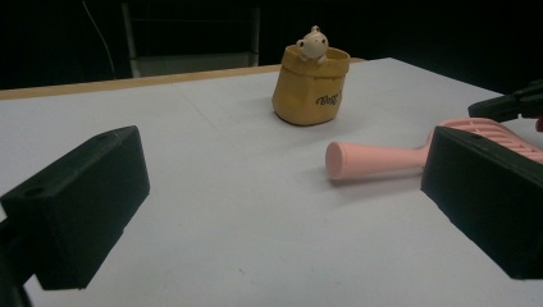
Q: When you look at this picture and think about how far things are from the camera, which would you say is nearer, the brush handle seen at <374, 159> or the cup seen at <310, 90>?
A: the brush handle
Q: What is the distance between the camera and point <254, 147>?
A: around 27cm
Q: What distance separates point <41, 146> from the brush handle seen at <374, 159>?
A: around 28cm
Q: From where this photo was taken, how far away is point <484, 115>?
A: around 29cm
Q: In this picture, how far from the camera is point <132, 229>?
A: around 17cm
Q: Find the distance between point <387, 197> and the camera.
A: around 23cm
